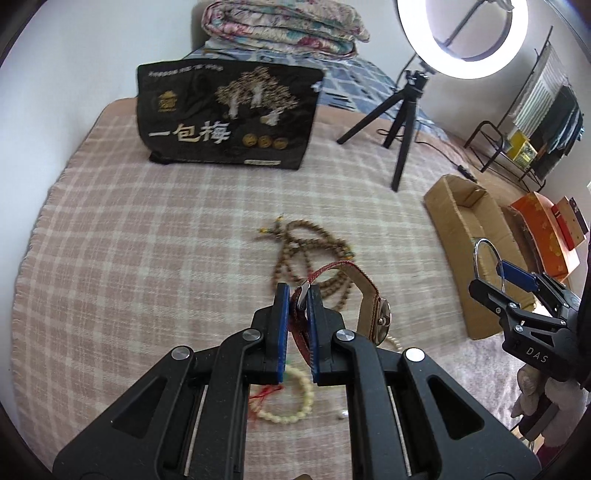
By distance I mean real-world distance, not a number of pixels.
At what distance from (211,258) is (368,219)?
0.676ft

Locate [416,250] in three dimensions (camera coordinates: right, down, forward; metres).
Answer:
(0.169, 0.025, 0.288)

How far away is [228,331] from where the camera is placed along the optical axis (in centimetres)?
18.9

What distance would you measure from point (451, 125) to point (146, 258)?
2.346 meters

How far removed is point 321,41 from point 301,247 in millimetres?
1016

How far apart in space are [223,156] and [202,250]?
5.34 inches

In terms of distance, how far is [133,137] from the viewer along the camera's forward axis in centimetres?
29.6

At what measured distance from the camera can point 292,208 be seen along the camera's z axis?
0.281 meters

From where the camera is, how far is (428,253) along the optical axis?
289 mm

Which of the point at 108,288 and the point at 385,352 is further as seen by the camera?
the point at 108,288

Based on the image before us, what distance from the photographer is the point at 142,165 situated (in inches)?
10.50

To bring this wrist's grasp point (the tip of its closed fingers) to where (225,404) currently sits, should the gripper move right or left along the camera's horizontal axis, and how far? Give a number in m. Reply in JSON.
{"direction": "left", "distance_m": 0.019}

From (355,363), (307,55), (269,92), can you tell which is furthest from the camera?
(307,55)

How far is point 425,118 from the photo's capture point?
2.279ft

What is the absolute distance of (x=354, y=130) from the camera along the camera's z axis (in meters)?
0.372

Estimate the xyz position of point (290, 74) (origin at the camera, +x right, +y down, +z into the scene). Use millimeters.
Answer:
(-6, -179, 213)

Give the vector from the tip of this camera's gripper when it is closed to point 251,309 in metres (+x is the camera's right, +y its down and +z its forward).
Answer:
(-0.042, 0.038, 0.074)

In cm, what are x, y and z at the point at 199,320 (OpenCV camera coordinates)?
(-9.0, 8.1, 18.6)

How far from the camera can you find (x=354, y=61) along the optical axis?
1.010m

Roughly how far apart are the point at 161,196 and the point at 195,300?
0.463ft

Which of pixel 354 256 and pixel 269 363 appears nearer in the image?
pixel 269 363

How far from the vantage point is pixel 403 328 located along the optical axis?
0.728 feet

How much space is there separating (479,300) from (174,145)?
0.385 meters

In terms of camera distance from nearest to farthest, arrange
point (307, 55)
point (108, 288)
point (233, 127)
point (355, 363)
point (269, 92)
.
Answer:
point (355, 363), point (108, 288), point (269, 92), point (233, 127), point (307, 55)

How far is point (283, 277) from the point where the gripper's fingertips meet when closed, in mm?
100

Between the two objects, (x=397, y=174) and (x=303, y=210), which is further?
(x=397, y=174)

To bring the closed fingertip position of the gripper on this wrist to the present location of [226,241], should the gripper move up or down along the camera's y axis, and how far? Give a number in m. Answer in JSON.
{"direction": "up", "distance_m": 0.025}
